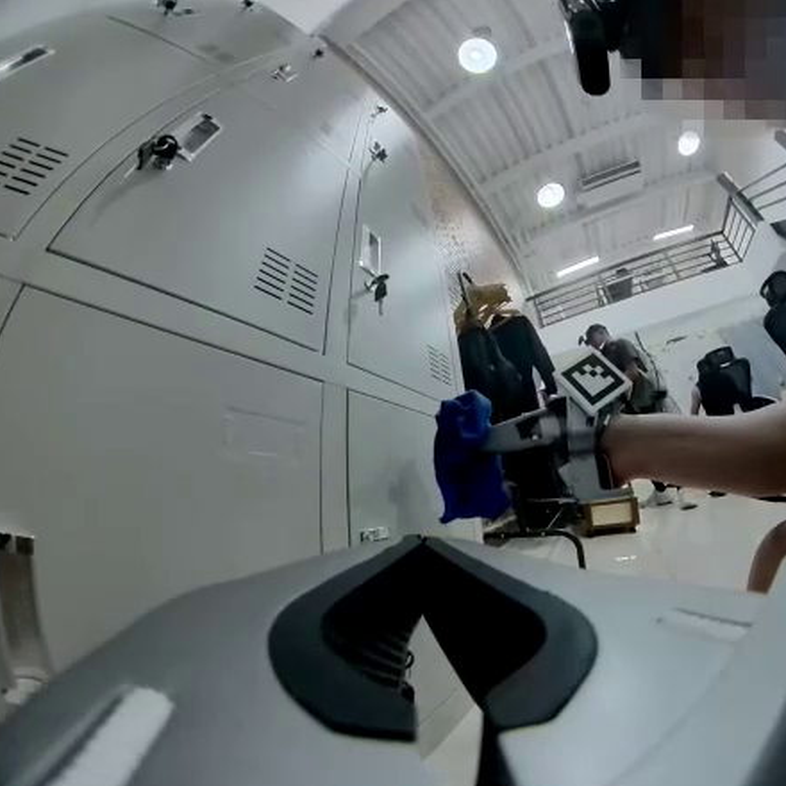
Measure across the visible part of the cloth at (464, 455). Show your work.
Physical size ≈ 6.8 cm
Endpoints: (435, 459), (493, 453)
Size in the image = √((493 - 435)² + (459 - 453)²) = 58 px
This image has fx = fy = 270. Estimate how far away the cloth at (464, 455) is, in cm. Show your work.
Distance = focal length · physical size / size in the image = 270 · 6.8 / 58 = 31.7 cm
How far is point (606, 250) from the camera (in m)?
3.775
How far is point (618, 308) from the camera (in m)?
3.669
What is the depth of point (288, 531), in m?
0.192
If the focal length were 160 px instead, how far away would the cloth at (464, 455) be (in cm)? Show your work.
Distance = focal length · physical size / size in the image = 160 · 6.8 / 58 = 18.8 cm
